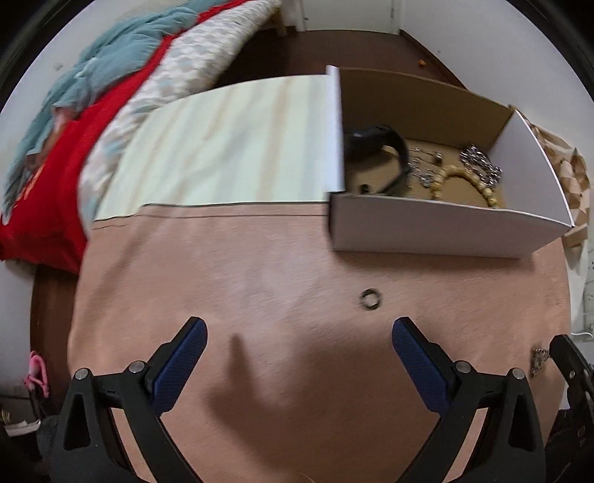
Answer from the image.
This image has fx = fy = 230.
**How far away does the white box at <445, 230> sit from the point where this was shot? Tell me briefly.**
About 10.4 cm.

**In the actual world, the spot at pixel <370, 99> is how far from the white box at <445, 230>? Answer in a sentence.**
My estimate is 12.1 cm.

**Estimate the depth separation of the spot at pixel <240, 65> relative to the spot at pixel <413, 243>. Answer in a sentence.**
It's 98.5 cm deeper.

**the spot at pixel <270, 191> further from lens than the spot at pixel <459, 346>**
yes

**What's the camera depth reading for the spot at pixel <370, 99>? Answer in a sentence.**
It's roughly 14.6 cm from the lens.

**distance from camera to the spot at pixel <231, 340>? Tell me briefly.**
Roughly 14.1 cm.

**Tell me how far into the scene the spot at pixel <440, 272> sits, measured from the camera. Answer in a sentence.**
I'd say 13.9 cm.

